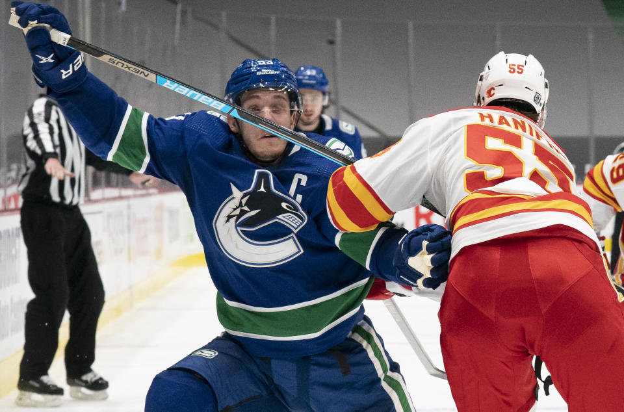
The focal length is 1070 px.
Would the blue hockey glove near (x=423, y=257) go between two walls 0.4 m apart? yes
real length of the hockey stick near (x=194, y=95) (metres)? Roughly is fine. 1.6
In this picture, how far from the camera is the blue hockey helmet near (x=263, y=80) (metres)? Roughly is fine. 3.7
